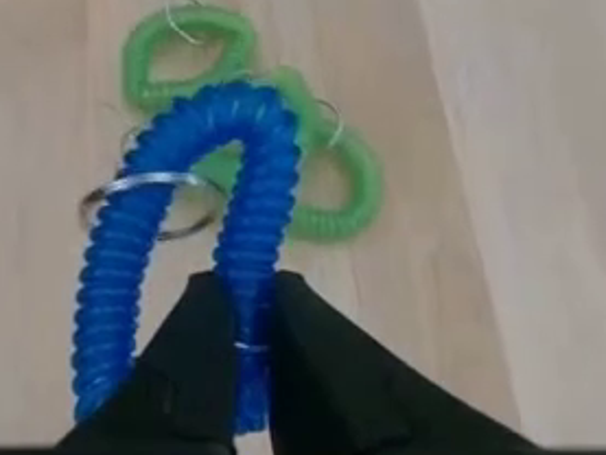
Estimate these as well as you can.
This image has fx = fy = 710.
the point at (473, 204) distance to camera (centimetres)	28
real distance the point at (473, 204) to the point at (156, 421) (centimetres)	23
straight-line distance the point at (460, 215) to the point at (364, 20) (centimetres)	9
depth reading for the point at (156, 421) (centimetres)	6
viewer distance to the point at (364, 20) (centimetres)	30
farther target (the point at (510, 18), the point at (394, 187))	point at (510, 18)
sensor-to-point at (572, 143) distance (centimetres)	30
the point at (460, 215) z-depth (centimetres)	28
